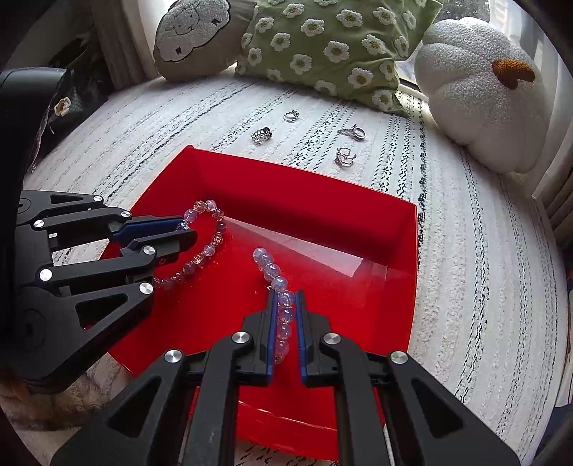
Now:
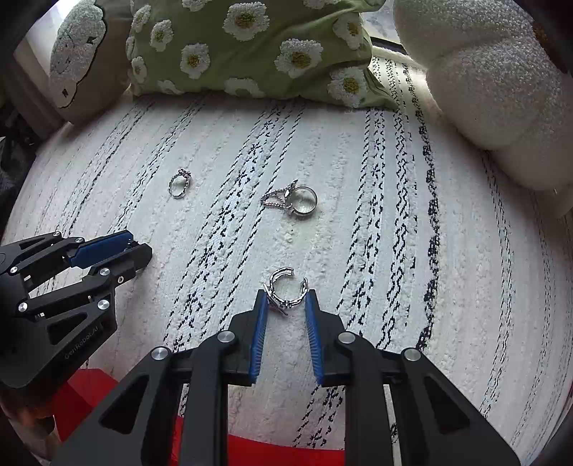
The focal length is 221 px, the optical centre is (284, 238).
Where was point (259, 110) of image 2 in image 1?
[332, 101]
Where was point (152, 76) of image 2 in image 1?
[264, 64]
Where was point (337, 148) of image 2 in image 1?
[374, 124]
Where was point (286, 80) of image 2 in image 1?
[351, 89]
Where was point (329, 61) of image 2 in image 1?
[375, 84]
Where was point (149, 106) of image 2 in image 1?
[251, 84]
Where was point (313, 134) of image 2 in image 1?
[362, 116]
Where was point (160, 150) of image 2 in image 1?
[271, 103]
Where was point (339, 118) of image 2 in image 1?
[376, 114]
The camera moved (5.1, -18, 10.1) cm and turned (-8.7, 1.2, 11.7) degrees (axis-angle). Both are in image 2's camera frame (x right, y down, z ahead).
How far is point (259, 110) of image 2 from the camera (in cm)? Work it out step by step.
In image 1: (332, 101)
Lens distortion: too large to triangulate
Depth by eye ≈ 20.2 cm
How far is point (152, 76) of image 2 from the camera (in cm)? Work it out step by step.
In image 1: (264, 64)
Lens distortion: too large to triangulate
Depth by eye ≈ 19.4 cm
